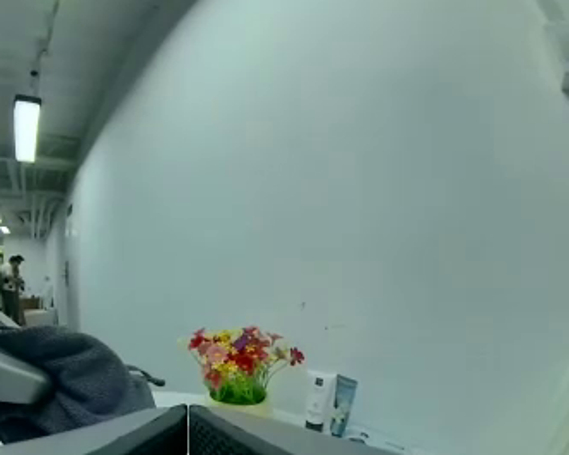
Question: From where this photo was taken, how far away is the cloth located at (x=81, y=373) in centimeters?
Answer: 11.7 cm

Question: Judging by depth only, is the surface at (x=262, y=345) nearer to the viewer than the surface at (x=0, y=129)? (yes/no)
Answer: yes

Question: How far back from the lens is the surface at (x=238, y=121) in centimeters?
Answer: 72.0 cm

Question: Distance of the cloth located at (x=81, y=373) relative to the surface at (x=83, y=57) in centimeters?
Answer: 235.8 cm

